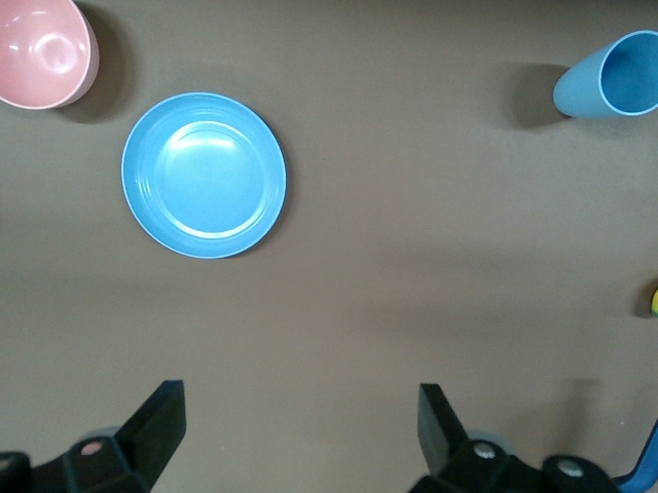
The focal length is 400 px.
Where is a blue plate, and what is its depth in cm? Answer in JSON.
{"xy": [203, 175], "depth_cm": 49.8}
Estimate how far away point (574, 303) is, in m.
0.543
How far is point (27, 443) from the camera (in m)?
0.580
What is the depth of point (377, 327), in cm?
54.7
